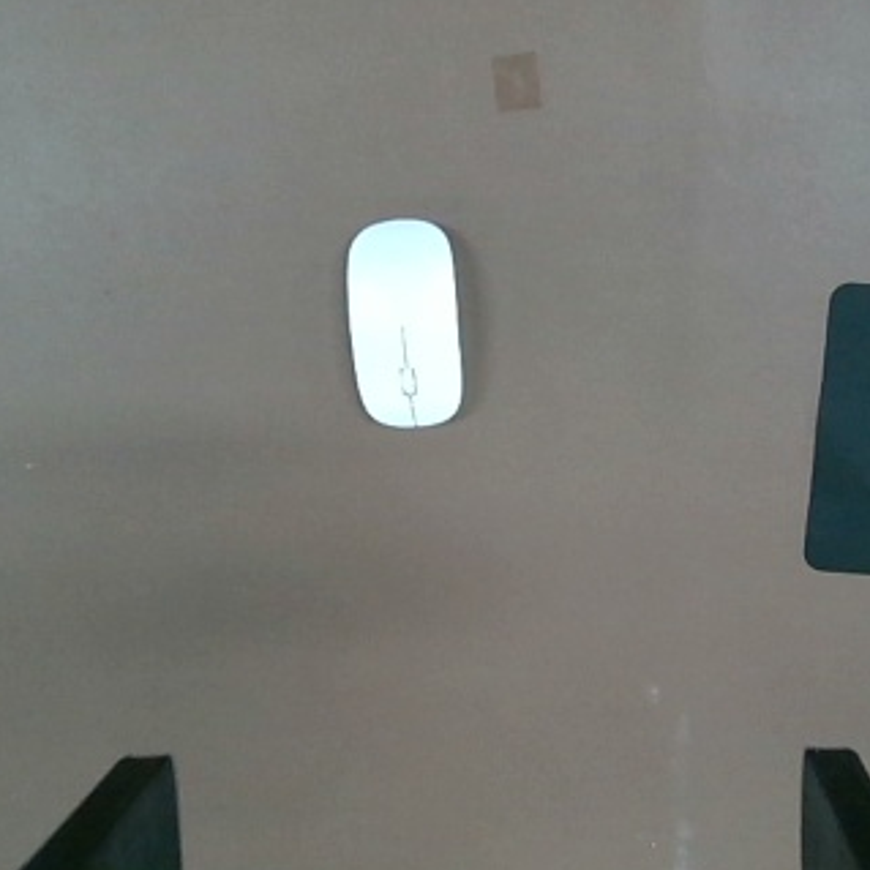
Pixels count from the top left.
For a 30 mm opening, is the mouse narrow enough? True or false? false
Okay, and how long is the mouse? 113 mm
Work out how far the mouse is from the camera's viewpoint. 574 mm
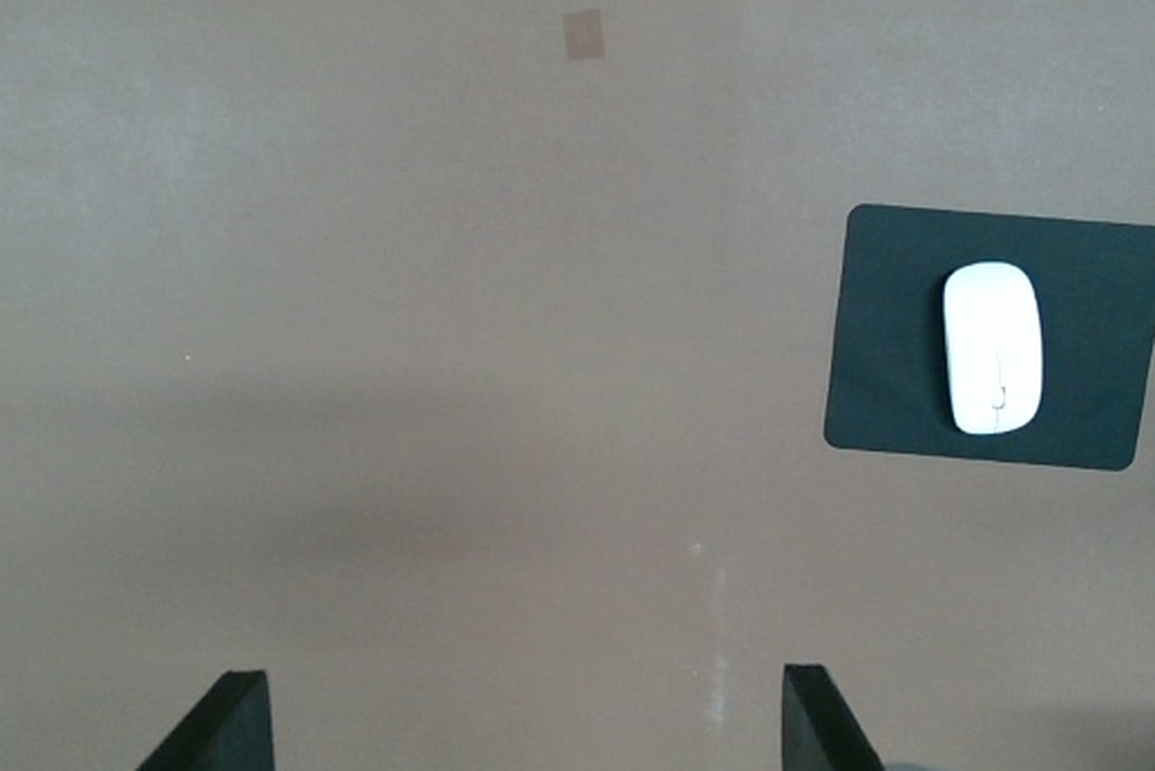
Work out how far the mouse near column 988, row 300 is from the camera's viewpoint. 545 mm
